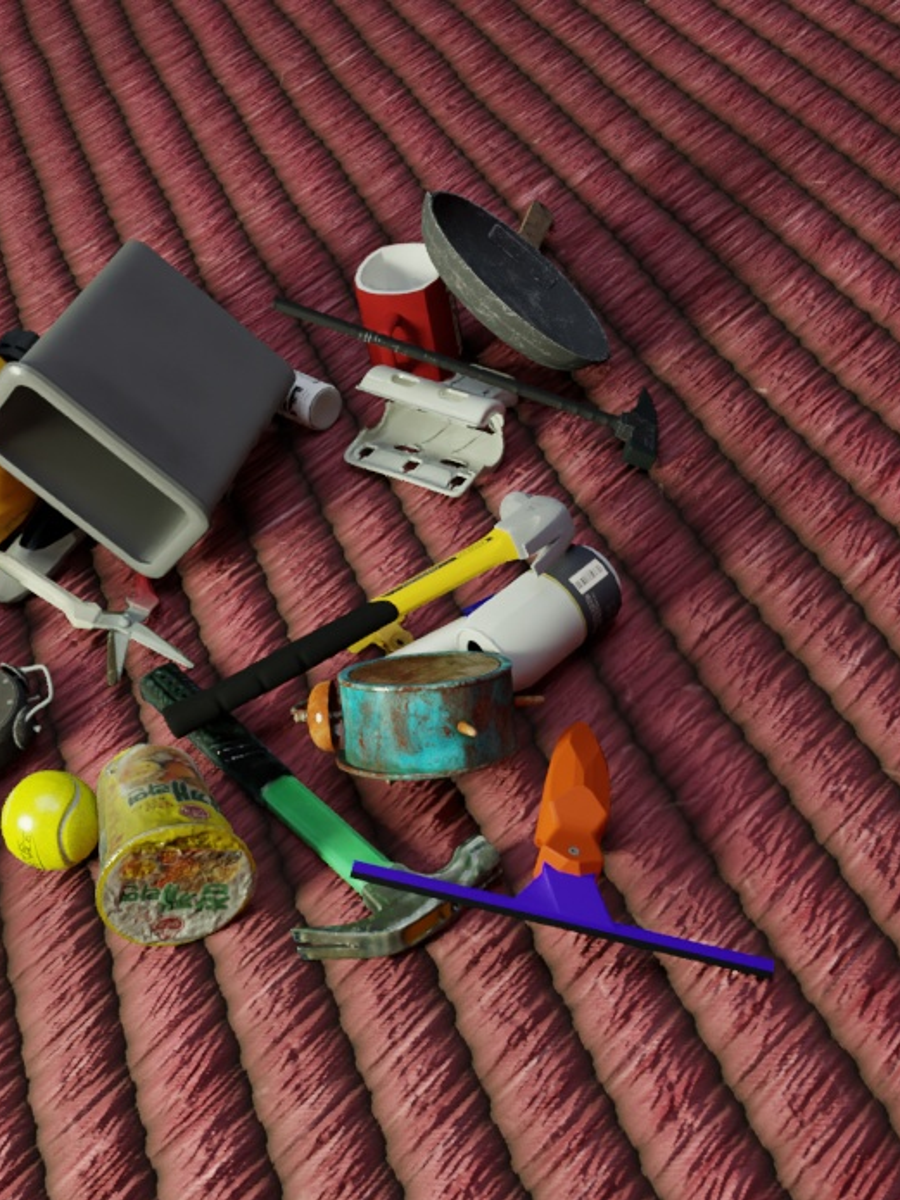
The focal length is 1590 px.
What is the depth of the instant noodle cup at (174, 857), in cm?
101.5
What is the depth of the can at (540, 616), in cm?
111.2
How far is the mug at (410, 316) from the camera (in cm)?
138.6
